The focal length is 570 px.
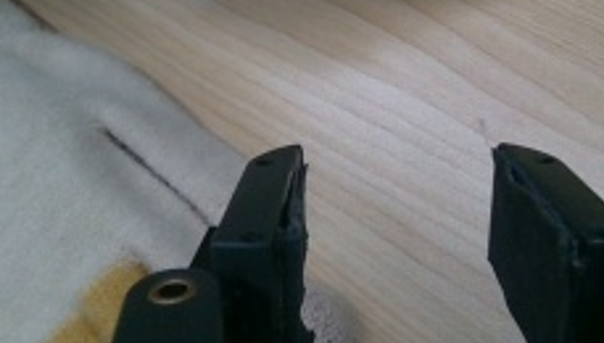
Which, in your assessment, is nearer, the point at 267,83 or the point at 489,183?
the point at 489,183

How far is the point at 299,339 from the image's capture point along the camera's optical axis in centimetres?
8.5

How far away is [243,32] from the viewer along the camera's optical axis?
0.20 m

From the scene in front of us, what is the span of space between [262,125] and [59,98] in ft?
0.20

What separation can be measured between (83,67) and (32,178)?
0.04 m

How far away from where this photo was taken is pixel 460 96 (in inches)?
7.09

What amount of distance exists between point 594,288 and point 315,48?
14.2cm

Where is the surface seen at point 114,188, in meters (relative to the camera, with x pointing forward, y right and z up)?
(0.158, -0.050, -0.004)

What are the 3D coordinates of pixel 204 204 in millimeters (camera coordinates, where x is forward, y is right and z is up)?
(163, -27, -9)

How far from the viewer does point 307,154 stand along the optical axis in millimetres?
179

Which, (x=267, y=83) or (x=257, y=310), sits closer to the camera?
(x=257, y=310)

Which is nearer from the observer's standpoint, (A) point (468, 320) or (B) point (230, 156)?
(A) point (468, 320)

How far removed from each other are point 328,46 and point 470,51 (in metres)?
0.05

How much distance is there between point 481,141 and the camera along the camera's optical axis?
17.3cm

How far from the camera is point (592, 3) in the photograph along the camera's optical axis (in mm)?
187

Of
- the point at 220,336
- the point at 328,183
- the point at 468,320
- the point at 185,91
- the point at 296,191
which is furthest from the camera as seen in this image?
the point at 185,91

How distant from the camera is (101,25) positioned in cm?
21.1

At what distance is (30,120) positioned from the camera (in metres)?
0.17

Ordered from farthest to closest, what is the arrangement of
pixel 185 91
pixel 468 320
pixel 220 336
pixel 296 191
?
pixel 185 91
pixel 468 320
pixel 296 191
pixel 220 336

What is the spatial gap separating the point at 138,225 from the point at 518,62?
5.01 inches

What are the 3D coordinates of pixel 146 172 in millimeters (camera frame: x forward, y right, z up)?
(166, -43, 0)

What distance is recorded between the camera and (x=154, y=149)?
16.9cm

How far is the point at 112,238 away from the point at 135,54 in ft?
0.26
